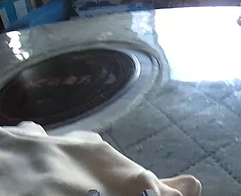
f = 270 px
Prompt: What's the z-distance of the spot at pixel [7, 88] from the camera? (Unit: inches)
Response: Maybe 16.7 inches.

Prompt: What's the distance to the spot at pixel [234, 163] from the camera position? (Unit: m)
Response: It's roughly 0.196 metres from the lens.

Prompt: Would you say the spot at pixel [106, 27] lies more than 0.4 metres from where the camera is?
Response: yes

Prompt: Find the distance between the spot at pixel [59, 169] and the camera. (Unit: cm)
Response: Somewhere near 19.2 centimetres.

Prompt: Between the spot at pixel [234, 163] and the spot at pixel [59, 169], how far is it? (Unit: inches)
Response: Around 5.4 inches.

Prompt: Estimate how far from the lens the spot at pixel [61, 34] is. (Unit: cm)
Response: I'd say 61.5 centimetres.

